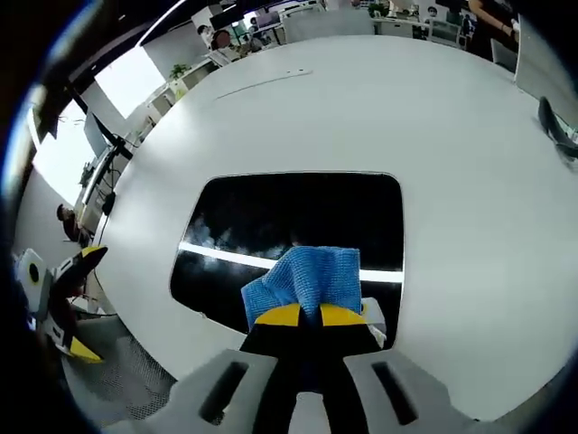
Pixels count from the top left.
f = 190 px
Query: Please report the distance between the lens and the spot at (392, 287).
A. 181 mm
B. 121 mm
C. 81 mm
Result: B
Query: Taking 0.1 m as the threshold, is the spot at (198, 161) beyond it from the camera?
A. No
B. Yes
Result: B
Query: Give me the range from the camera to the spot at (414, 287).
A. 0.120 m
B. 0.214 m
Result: A
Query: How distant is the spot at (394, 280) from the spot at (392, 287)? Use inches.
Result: 0.2 in.
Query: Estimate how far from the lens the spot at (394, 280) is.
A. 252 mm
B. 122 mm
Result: B
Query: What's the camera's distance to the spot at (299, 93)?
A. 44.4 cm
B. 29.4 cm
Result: B
